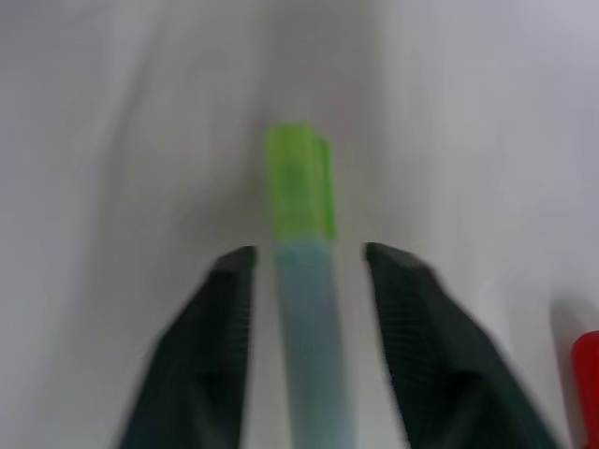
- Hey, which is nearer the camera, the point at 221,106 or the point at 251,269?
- the point at 251,269
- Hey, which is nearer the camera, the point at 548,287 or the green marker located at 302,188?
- the green marker located at 302,188
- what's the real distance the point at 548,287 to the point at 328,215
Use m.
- 0.082 m
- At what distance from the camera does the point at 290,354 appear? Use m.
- 0.096 m
